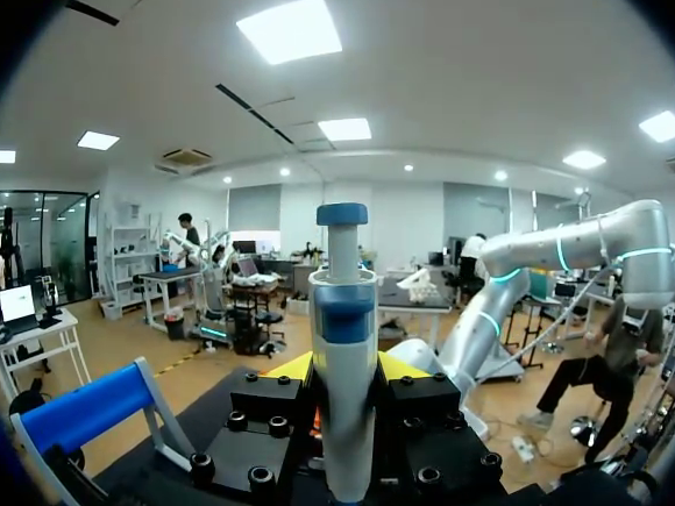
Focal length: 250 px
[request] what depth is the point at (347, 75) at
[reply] Approximately 1.75 meters
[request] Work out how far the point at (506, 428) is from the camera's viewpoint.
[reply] Approximately 1.06 meters
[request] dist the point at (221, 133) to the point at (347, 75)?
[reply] Approximately 1.91 meters
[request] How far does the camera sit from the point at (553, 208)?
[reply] Approximately 4.27 meters
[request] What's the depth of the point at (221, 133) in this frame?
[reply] Approximately 2.76 meters
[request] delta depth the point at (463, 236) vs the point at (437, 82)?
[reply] Approximately 3.22 meters
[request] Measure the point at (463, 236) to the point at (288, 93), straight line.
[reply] Approximately 4.50 meters
